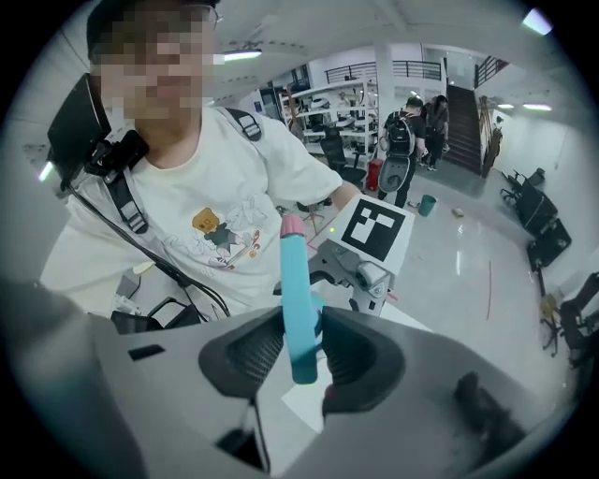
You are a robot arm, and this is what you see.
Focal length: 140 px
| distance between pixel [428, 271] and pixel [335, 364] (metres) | 2.06 |
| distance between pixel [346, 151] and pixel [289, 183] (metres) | 2.98 |
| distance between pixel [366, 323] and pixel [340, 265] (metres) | 0.10 |
